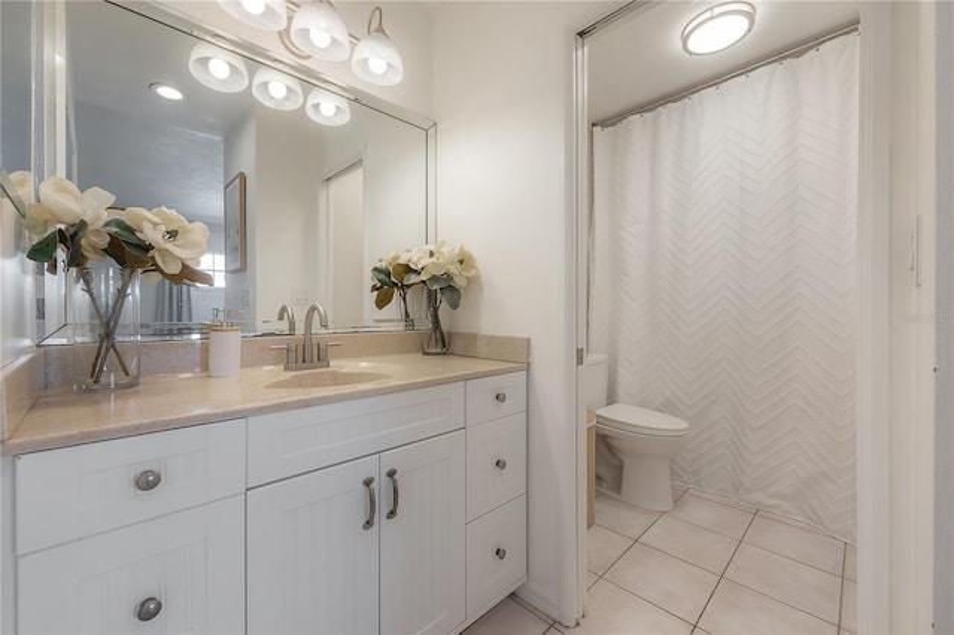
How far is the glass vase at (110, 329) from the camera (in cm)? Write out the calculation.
Endpoints: (88, 267), (88, 391)
True size ~ 30.1 cm
Apparent size = 391 - 267 = 124 px
Focal length ~ 380 px
Distance from the camera = focal length * true size / apparent size = 380 * 30.1 / 124 = 92.2 cm
